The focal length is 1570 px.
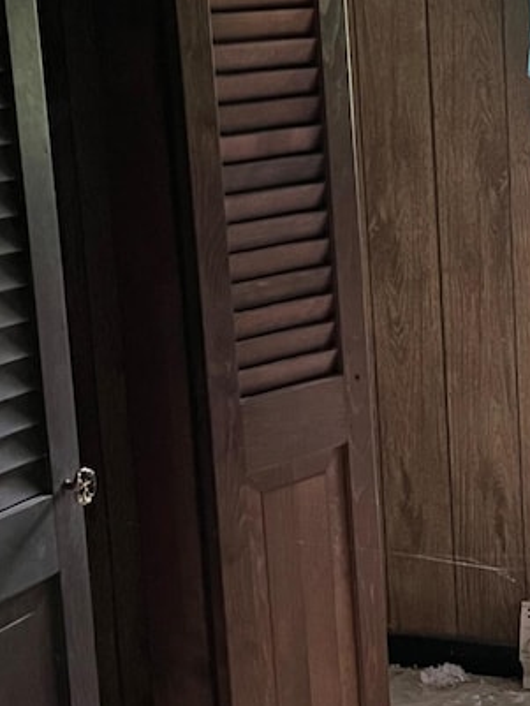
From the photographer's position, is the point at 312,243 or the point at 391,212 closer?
the point at 312,243

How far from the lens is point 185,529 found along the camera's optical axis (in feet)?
7.09

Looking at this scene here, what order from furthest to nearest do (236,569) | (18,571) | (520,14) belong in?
(520,14)
(236,569)
(18,571)

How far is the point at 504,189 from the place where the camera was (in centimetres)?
319

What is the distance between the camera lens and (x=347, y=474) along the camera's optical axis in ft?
7.53

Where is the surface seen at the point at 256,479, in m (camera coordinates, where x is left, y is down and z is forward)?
(0.01, 0.17, 2.18)

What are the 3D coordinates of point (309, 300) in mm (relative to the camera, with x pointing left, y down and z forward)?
(-62, -75, 2213)

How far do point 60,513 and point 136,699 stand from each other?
2.02ft

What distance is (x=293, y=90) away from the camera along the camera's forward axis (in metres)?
2.15

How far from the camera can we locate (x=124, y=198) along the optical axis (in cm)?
210

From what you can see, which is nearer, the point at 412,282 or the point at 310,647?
the point at 310,647

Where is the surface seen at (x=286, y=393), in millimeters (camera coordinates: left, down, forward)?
(-30, 56, 2196)

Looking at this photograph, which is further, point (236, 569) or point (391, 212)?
point (391, 212)

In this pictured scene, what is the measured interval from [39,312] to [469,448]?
5.72ft

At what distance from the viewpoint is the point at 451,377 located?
3320 millimetres

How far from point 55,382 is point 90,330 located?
0.44m

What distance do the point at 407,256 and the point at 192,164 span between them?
4.35ft

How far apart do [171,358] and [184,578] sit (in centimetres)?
31

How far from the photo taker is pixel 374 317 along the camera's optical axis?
3364 millimetres

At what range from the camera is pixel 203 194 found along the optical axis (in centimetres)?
205

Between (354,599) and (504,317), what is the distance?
1072 mm

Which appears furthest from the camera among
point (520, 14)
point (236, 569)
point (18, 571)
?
point (520, 14)

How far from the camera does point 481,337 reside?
10.7ft
